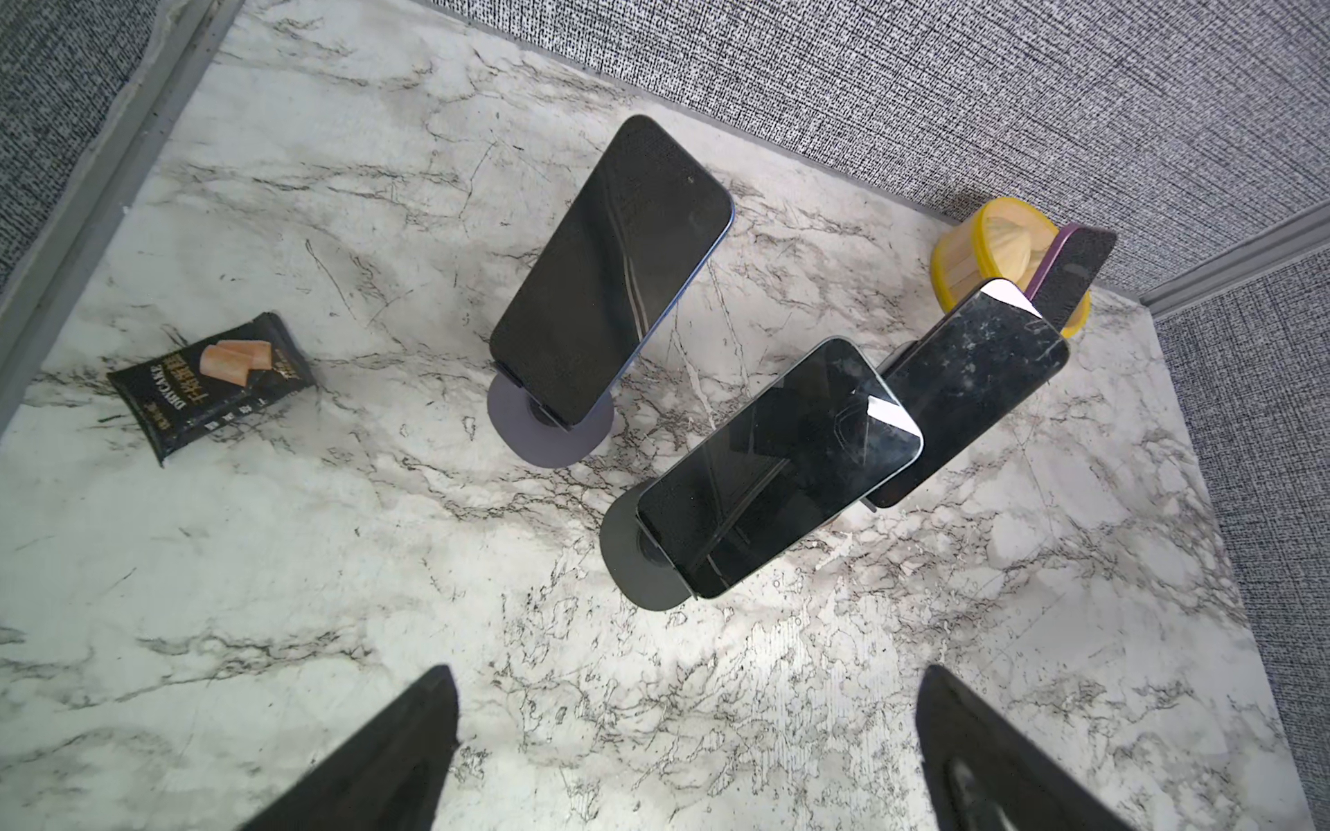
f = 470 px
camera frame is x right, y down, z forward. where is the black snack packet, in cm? (-25.6, -1.5, 24.2)
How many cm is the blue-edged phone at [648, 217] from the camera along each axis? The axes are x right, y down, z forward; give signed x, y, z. (-1.5, -9.5, 23.1)
